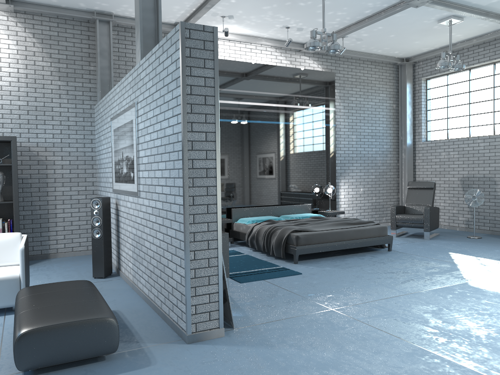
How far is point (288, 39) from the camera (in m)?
7.957
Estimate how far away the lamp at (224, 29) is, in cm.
741.8
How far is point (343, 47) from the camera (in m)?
8.556
